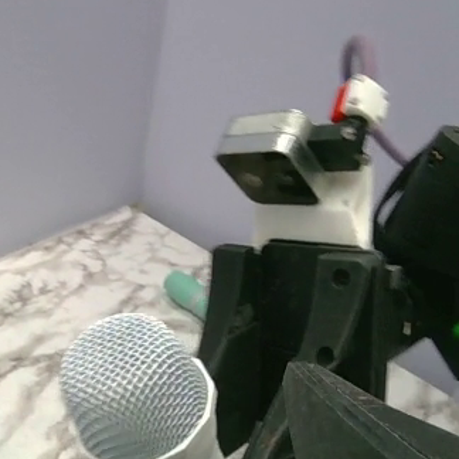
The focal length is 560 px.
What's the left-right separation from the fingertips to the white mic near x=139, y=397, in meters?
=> 0.003 to the right
